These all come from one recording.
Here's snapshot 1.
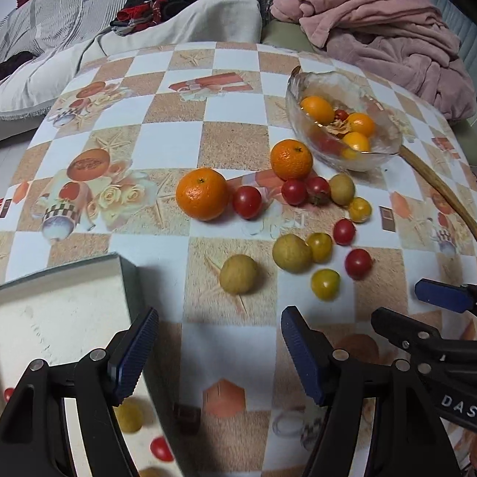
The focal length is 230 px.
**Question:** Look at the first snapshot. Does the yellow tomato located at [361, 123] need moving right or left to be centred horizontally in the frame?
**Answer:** left

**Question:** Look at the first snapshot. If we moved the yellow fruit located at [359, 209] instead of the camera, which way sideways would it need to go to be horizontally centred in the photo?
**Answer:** left

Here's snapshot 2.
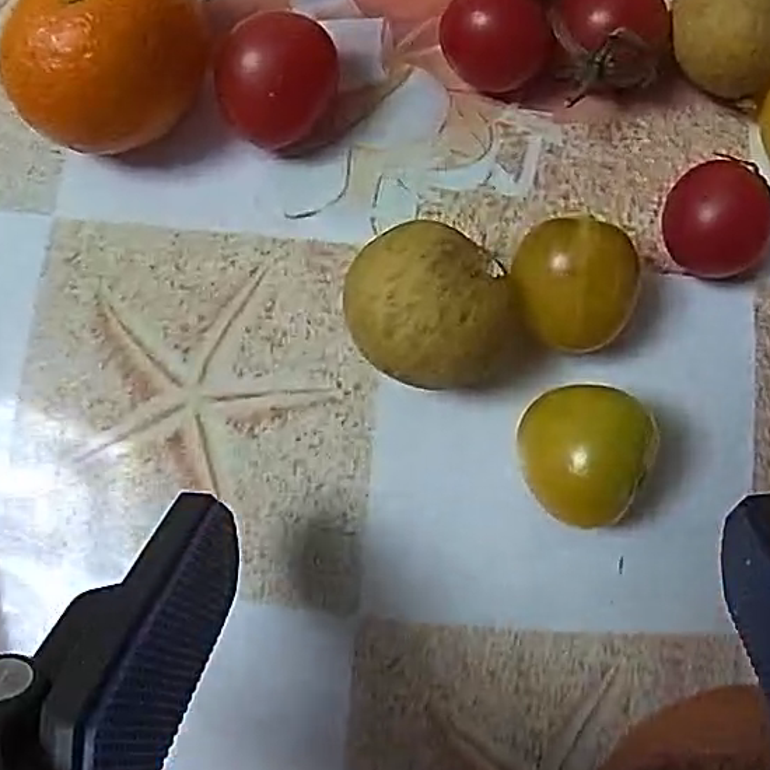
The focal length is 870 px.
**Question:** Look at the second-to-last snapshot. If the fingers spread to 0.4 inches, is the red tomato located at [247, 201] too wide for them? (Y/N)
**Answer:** Y

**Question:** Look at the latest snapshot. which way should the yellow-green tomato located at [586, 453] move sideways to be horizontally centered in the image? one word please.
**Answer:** left

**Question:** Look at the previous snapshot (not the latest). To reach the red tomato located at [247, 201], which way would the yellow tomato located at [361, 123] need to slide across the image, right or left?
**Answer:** left

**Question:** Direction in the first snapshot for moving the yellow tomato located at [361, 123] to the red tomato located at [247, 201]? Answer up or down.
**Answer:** down

